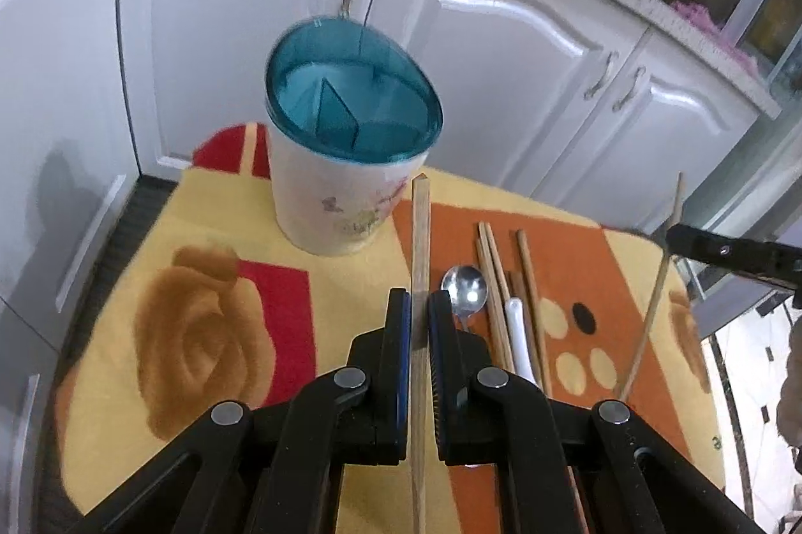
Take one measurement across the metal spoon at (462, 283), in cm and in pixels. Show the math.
Physical size ≈ 4.0 cm
Edge pixels: (454, 266), (477, 311)
Size in the image = √((477 - 454)² + (311 - 266)²) = 51 px
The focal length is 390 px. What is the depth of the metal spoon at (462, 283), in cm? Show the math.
Depth = focal length · physical size / size in the image = 390 · 4.0 / 51 = 30.6 cm
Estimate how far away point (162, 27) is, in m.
0.52
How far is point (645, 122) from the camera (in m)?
0.69
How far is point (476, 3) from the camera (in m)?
0.53
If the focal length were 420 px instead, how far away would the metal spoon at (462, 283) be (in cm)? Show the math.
Depth = focal length · physical size / size in the image = 420 · 4.0 / 51 = 32.9 cm
